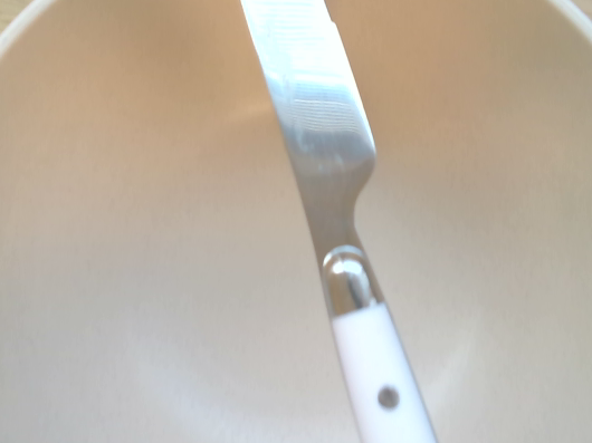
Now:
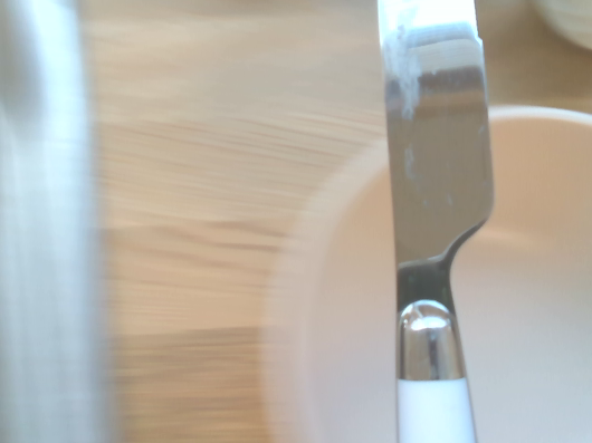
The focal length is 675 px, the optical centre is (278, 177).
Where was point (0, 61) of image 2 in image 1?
out of view
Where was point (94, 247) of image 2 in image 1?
out of view
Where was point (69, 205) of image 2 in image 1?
out of view
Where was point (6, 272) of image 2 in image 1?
out of view
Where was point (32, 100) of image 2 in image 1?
out of view
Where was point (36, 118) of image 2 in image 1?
out of view
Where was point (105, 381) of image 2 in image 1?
out of view
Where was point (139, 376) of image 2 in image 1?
out of view
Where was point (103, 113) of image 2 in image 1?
out of view
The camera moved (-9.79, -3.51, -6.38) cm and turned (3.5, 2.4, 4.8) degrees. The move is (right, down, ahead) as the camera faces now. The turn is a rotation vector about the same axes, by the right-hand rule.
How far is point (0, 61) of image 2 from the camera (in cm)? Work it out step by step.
Same point in image 1: out of view, so can't triangulate
Depth: about 32.7 cm
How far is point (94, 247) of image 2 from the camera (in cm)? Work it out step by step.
Same point in image 1: out of view, so can't triangulate
Depth: about 31.5 cm
